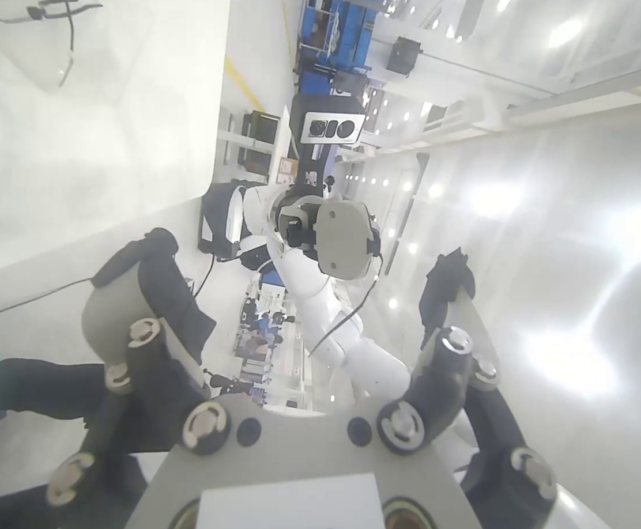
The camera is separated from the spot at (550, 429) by 3456 mm.
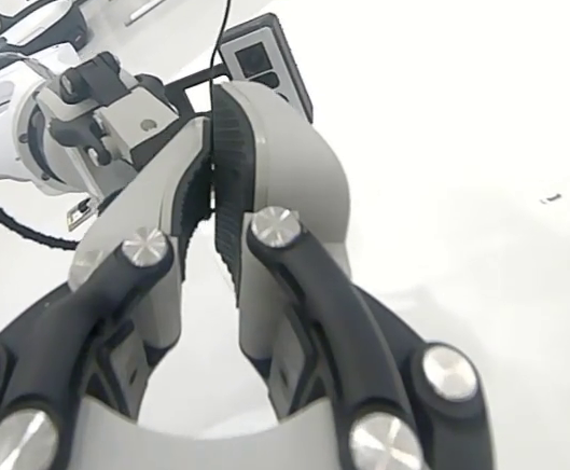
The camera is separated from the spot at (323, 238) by 100 mm.
